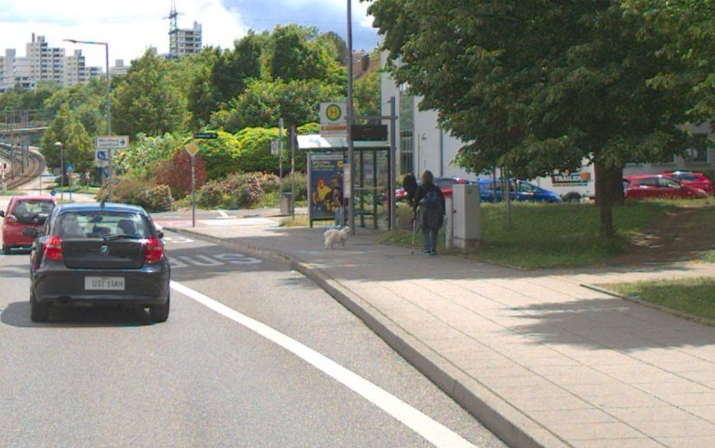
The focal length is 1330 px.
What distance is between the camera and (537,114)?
2345cm

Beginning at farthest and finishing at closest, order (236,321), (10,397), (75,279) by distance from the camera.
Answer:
(236,321), (75,279), (10,397)

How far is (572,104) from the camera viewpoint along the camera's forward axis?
23.7 meters

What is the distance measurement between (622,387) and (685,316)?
16.5 feet

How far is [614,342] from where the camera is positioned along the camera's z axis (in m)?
12.5

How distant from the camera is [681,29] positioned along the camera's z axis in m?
17.0

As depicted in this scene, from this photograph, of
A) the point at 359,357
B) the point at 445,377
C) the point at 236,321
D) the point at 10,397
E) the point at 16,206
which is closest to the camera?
the point at 10,397

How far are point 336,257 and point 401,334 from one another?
521 inches

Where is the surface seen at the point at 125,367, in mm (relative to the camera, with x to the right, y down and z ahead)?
(-2104, 1243, 11889)

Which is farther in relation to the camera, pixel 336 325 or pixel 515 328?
pixel 336 325

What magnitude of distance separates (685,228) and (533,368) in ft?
58.7

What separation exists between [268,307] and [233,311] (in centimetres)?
67

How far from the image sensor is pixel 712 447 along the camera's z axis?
25.3 feet

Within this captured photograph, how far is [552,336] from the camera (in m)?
13.0

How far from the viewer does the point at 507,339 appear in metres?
12.8

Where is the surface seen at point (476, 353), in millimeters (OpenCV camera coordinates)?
(1037, 1083, 11913)

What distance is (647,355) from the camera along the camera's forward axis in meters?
11.6

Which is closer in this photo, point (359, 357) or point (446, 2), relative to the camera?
point (359, 357)

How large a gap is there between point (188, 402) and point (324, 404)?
1.03 meters

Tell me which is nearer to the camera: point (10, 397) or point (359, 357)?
point (10, 397)

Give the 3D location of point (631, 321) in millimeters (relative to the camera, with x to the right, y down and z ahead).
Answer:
(2829, 968, 14214)

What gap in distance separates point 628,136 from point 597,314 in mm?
9117

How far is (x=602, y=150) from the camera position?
76.2ft
